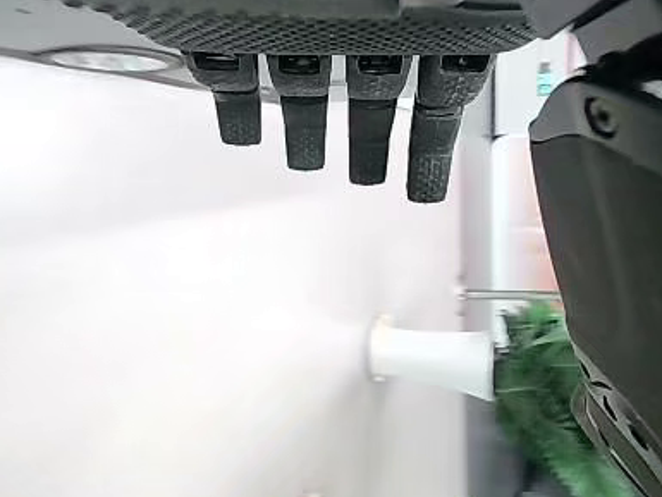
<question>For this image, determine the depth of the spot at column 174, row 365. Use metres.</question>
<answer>0.988 metres</answer>
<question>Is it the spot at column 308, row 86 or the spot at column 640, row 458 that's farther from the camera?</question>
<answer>the spot at column 308, row 86</answer>
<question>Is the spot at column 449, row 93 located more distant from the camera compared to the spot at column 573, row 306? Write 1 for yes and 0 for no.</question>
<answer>1</answer>
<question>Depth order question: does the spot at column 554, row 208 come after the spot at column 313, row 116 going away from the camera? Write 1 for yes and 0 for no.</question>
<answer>0</answer>
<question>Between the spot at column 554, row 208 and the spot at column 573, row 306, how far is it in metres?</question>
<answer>0.018 metres</answer>
